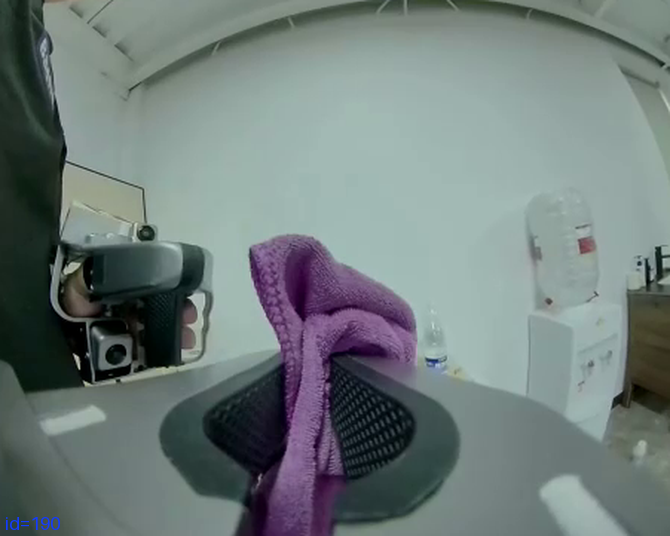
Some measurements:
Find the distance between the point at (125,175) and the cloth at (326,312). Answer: Roughly 194 cm
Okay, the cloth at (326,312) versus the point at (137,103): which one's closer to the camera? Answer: The cloth at (326,312)
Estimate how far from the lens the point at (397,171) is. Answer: Roughly 94 cm
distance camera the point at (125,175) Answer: Roughly 114 cm
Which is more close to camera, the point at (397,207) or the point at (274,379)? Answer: The point at (274,379)
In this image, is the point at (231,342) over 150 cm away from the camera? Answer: No
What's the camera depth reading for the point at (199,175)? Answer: Roughly 107 cm
